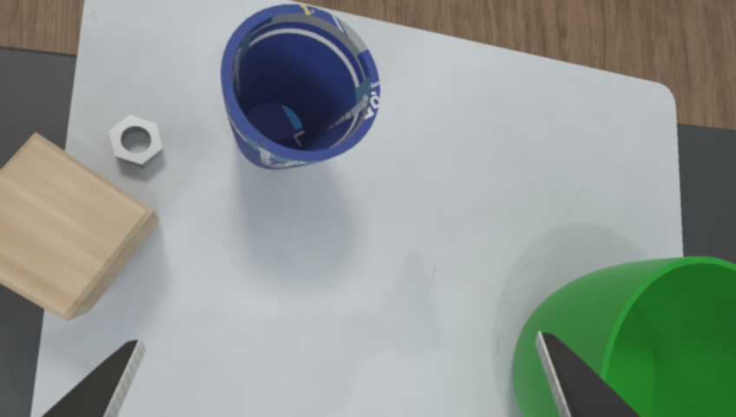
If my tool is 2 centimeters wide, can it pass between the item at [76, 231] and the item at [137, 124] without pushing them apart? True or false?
False
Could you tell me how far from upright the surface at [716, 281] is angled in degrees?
Approx. 2 degrees
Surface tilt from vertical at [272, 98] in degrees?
Approx. 11 degrees
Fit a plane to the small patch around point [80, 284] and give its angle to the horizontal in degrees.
Approx. 1 degree
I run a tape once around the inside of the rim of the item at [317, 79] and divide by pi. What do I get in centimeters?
Approx. 4 centimeters
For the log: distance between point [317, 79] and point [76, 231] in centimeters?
Approx. 9 centimeters
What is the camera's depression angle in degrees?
Approx. 69 degrees
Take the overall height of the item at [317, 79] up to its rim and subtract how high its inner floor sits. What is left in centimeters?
Approx. 6 centimeters
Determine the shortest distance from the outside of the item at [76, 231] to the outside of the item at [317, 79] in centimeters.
Approx. 3 centimeters
